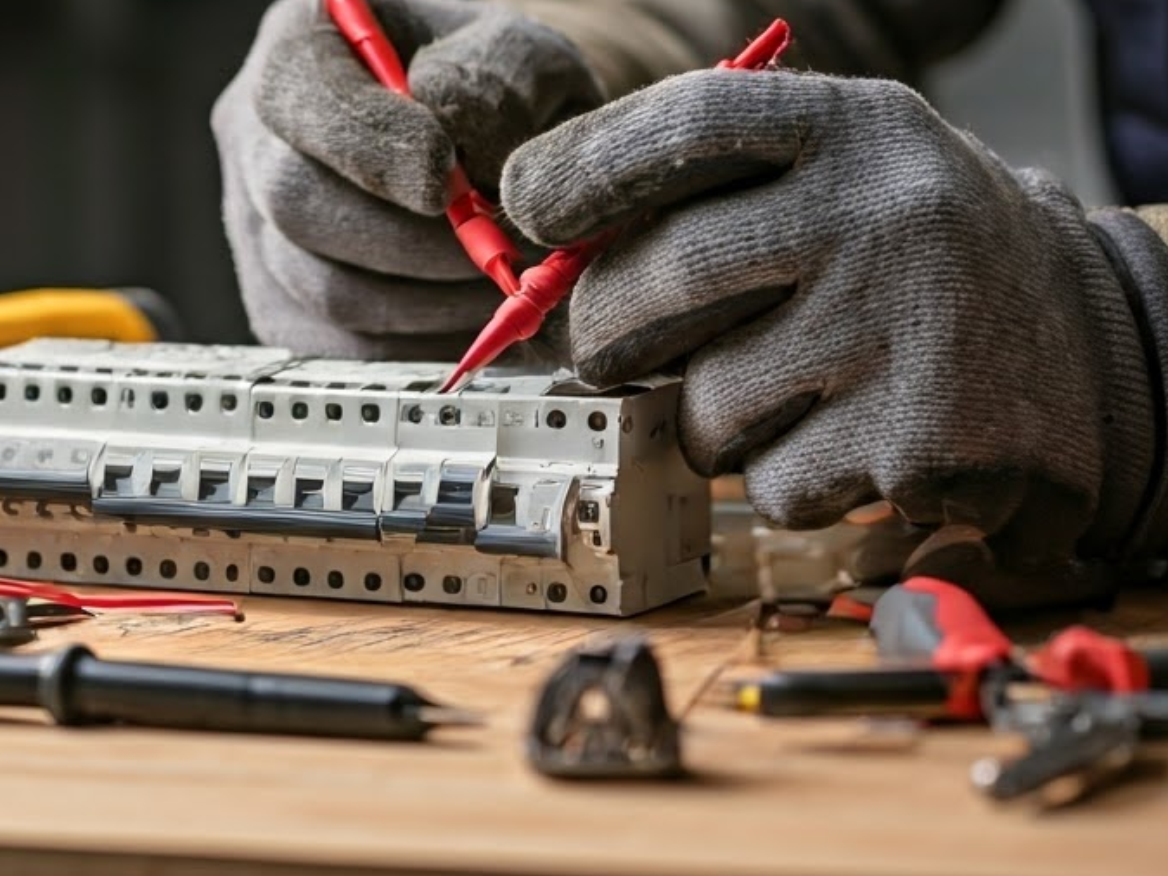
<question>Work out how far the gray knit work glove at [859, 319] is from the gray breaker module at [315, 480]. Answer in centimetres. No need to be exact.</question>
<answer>15 cm</answer>
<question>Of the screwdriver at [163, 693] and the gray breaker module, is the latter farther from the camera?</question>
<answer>yes</answer>
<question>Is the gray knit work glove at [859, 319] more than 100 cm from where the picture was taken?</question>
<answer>no</answer>
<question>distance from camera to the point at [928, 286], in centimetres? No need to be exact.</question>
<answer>83 cm</answer>
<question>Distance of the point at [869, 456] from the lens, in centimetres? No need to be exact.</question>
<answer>84 cm</answer>
